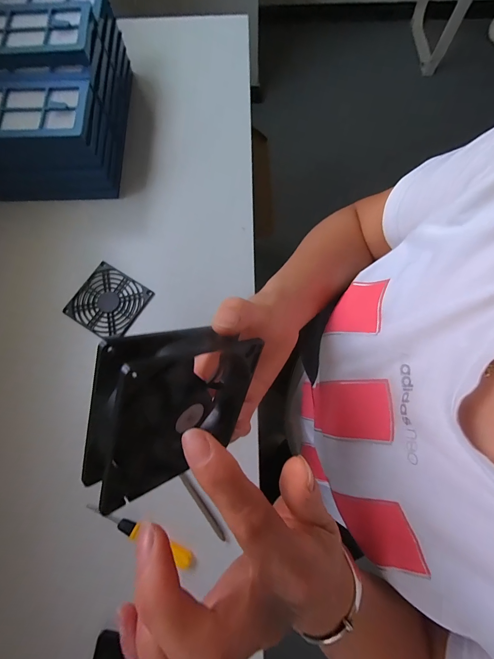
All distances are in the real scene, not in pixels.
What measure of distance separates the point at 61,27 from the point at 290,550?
0.589 m

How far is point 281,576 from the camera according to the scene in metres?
0.133

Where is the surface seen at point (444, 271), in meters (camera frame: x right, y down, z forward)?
(0.147, -0.043, 0.227)

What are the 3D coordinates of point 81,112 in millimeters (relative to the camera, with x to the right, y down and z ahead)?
(-203, -266, 377)

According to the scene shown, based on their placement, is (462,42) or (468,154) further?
(462,42)

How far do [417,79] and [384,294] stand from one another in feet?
6.111

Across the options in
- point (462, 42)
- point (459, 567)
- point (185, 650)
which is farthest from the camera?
point (462, 42)

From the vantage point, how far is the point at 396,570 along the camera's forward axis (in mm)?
235

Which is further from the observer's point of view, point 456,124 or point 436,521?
point 456,124

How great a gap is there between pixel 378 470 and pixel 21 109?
55.8cm

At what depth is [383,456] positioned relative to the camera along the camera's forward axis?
24.9cm

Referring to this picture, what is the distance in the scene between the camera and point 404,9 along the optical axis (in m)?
1.541

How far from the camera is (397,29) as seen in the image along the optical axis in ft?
5.088

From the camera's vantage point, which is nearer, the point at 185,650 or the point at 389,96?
the point at 185,650

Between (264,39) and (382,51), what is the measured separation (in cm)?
59.0

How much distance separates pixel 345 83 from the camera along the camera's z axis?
1526 millimetres

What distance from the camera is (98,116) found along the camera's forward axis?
409 mm

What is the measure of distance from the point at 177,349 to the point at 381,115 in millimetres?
1881

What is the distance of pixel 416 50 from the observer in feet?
4.942

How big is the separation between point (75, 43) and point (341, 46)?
174.2 centimetres

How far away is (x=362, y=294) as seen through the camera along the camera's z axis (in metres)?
0.285

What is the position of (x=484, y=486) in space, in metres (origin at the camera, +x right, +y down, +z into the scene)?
(0.144, 0.095, 0.184)

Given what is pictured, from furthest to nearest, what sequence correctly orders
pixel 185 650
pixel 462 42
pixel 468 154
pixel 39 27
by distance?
pixel 462 42 → pixel 39 27 → pixel 468 154 → pixel 185 650
